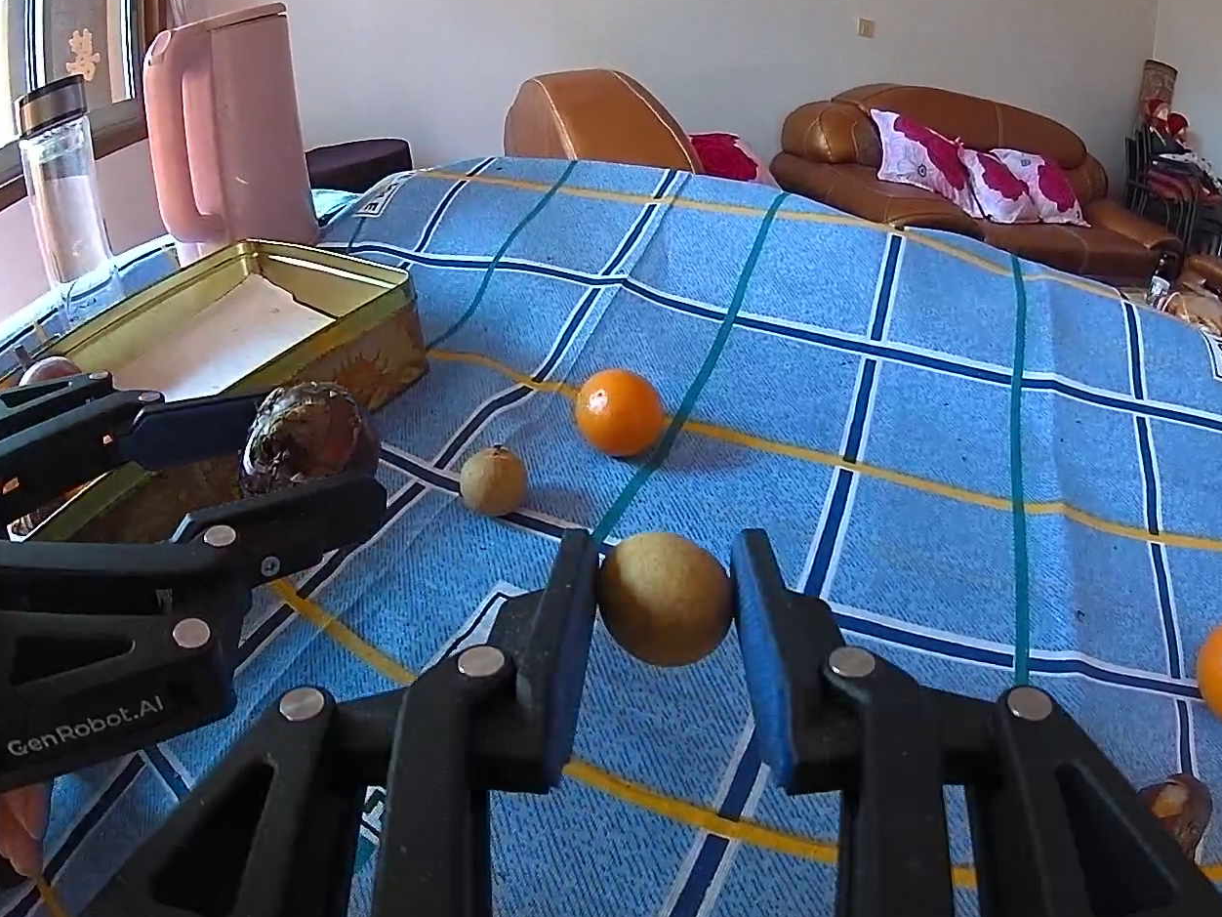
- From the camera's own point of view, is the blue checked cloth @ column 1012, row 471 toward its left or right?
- Right
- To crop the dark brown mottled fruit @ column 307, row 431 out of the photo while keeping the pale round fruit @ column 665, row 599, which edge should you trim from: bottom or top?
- Top
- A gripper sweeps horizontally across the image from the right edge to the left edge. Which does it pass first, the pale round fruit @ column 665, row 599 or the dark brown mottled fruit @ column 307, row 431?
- The pale round fruit
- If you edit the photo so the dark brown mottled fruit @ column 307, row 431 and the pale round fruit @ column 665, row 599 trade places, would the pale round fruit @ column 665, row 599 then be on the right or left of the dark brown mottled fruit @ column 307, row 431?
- Left
